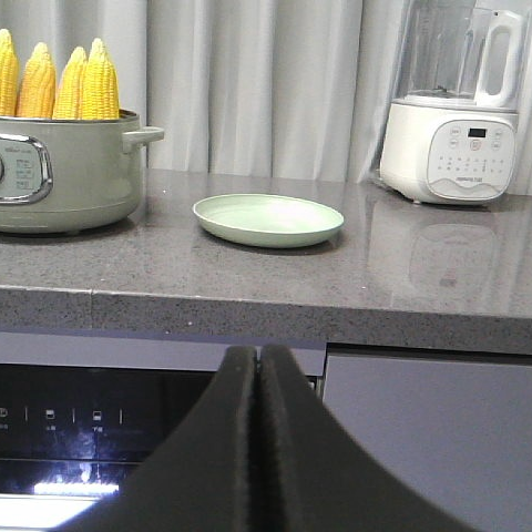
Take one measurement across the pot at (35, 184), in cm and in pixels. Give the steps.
Real size ~ 12.3 cm
Edges: (33, 232), (40, 119)
Size in pixels = sqrt((40 - 33)**2 + (232 - 119)**2) = 113 px
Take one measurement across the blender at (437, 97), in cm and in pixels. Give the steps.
Real size ~ 22.3 cm
Edges: (394, 93), (516, 106)
Size in pixels = sqrt((516 - 394)**2 + (106 - 93)**2) = 123 px
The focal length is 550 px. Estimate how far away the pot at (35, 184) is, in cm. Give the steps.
Depth = focal length * real size / size in pixels = 550 * 12.3 / 113 = 59.9 cm
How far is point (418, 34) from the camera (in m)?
1.010
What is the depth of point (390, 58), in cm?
104.3
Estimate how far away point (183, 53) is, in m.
1.055
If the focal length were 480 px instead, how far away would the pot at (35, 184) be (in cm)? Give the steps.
Depth = focal length * real size / size in pixels = 480 * 12.3 / 113 = 52.2 cm
